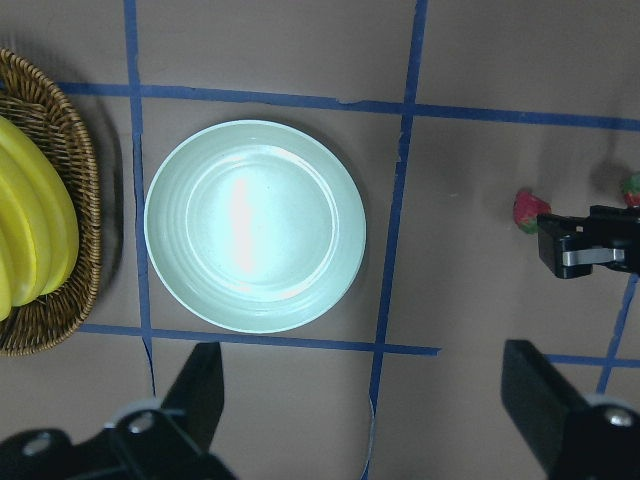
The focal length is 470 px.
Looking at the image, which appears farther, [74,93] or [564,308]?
[564,308]

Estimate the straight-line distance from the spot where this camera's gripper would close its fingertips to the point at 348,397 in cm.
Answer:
36.2

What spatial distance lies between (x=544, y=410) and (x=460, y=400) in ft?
1.348

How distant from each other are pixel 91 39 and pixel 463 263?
38.4 centimetres

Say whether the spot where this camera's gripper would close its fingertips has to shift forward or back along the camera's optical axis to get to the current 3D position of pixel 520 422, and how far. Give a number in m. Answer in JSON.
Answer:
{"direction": "back", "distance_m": 0.028}

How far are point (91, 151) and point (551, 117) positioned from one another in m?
0.391

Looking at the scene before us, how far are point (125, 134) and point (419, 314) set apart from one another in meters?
0.323

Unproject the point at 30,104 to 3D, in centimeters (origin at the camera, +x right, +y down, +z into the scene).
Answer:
(-25.3, -11.4, 39.6)

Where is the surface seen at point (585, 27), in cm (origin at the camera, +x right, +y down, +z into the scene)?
(21.3, -17.5, 38.5)

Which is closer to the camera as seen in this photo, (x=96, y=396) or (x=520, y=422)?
(x=520, y=422)

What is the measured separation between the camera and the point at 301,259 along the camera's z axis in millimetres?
440

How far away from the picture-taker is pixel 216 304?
1.466ft

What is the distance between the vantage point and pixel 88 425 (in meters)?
0.511

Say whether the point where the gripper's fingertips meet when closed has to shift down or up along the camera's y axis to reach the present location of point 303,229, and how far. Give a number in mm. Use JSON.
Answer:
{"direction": "up", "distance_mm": 47}

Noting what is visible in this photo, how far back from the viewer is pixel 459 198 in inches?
16.90

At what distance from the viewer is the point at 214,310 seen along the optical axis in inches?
17.53

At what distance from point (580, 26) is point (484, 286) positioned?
240mm

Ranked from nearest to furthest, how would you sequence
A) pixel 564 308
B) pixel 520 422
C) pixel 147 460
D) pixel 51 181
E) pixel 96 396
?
pixel 147 460 → pixel 520 422 → pixel 51 181 → pixel 564 308 → pixel 96 396

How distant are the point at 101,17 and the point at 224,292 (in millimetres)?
259

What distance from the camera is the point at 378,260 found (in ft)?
1.472

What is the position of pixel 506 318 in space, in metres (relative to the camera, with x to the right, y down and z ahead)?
(0.178, 0.080, 0.467)

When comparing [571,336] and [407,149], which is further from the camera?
[571,336]

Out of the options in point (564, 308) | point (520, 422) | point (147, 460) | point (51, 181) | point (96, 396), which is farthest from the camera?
point (96, 396)

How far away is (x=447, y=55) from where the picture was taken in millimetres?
392

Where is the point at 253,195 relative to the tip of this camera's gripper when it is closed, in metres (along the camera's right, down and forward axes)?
(-0.078, -0.078, 0.264)

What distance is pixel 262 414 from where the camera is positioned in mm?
504

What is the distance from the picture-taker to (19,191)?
0.358m
